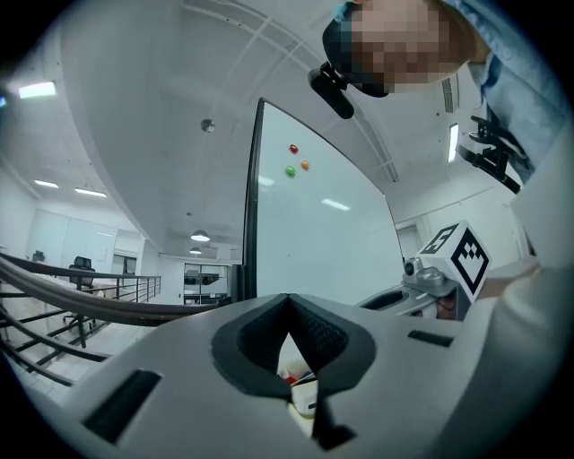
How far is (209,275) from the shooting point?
4685mm

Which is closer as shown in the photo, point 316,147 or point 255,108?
point 316,147

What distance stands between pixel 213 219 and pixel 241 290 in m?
4.27

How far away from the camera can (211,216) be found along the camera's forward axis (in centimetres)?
368.9

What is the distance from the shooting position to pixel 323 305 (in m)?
0.08

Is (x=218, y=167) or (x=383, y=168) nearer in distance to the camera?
(x=218, y=167)

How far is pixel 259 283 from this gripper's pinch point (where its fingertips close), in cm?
10.5

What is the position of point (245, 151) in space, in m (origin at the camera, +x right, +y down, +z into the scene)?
(-0.819, -1.535, 2.351)

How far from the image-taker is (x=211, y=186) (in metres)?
2.89

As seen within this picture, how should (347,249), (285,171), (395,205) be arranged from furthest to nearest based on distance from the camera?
(395,205), (347,249), (285,171)

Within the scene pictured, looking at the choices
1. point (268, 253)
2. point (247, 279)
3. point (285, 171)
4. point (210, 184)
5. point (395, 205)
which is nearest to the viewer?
point (247, 279)

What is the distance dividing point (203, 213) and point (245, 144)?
238.6cm

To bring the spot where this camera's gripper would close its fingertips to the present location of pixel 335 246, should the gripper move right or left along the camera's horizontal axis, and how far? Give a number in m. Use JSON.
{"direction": "right", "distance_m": 0.120}

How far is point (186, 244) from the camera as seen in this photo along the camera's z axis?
433.1 cm

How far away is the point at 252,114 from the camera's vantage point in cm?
173.2

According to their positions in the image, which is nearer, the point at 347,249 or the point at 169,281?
the point at 347,249

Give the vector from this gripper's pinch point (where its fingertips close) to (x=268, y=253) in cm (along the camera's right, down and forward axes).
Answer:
(-3.9, -1.4, 11.2)

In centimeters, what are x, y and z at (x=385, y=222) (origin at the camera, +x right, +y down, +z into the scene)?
(63.7, -4.6, 77.1)

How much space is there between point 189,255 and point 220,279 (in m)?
1.51

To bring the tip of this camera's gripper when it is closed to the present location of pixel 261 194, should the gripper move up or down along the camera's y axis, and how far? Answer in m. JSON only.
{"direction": "up", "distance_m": 0.121}

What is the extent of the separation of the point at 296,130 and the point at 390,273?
79.5 centimetres

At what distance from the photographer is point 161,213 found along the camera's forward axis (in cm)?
306.2

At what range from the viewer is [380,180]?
3494mm

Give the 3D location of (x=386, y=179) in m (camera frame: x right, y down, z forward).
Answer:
(2.989, -1.522, 3.435)

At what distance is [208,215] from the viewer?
3.65 metres

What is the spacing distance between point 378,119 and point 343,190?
267.3 cm

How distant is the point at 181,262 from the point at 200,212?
7.924 feet
